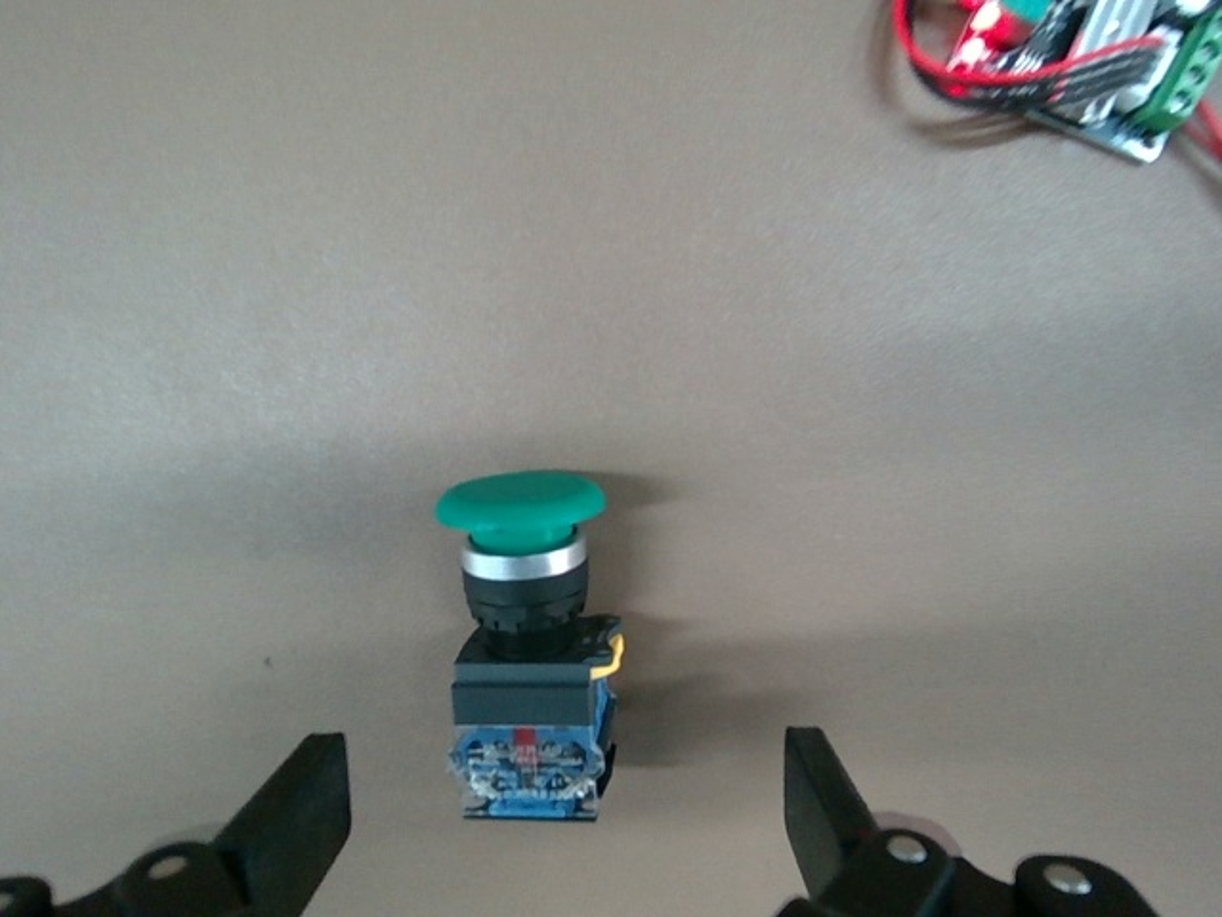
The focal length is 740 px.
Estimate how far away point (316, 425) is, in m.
0.193
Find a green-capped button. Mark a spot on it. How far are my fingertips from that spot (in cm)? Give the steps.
Where the fingertips would meet: pixel (570, 746), depth ≈ 16.4 cm
Green-capped button: pixel (516, 514), depth ≈ 16.1 cm
Ahead = object depth − fingertip depth = 16.1 − 16.4 = -0.3 cm
Right of the fingertips ≈ -1.2 cm
Down from the fingertips ≈ -5.2 cm
Distance = √(ahead² + right² + down²) = √((-0.3)² + (-1.2)² + (-5.2)²) = 5.3 cm
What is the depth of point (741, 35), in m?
0.170
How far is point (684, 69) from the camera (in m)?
0.172
